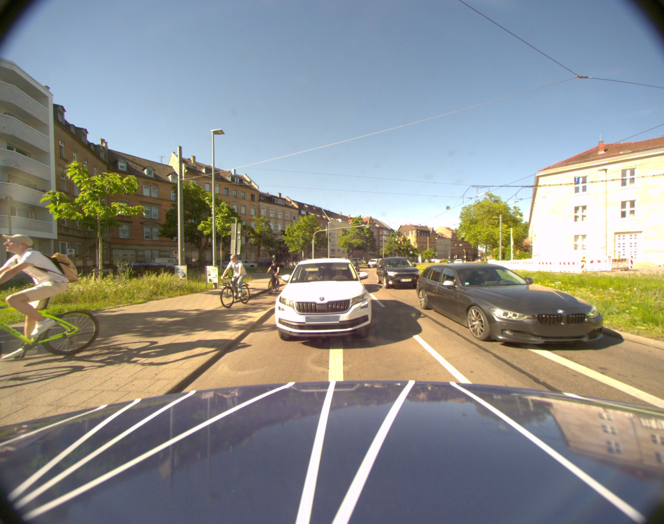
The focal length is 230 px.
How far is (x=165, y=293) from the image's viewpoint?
10.1m

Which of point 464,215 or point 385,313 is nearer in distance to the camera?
point 385,313

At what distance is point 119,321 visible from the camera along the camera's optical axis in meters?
6.15

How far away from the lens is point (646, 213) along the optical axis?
25201 mm

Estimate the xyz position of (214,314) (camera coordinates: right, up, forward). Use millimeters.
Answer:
(-3773, -1589, 7370)

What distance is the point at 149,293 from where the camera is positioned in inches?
363

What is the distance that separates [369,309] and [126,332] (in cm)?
552

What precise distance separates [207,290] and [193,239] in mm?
24520

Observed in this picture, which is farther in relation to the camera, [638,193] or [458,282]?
[638,193]

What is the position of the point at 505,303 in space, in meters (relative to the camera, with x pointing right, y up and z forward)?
(3.04, -0.68, 4.13)

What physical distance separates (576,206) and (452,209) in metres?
22.3

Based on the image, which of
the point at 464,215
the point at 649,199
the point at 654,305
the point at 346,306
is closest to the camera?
the point at 346,306

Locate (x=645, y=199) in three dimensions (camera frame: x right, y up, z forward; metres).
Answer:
(33.82, 7.01, 25.24)

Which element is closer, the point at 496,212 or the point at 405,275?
the point at 405,275

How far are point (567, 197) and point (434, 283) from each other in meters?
35.8

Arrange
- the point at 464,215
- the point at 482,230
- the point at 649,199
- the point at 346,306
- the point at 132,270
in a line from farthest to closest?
the point at 464,215
the point at 482,230
the point at 649,199
the point at 132,270
the point at 346,306

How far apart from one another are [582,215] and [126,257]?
6438 cm

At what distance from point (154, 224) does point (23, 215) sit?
17185 mm

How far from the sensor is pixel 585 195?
2801 centimetres

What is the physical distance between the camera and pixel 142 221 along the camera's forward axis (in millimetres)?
38630

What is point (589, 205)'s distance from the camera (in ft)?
91.5

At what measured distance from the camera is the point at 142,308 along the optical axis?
7.74 metres

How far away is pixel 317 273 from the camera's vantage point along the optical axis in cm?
548
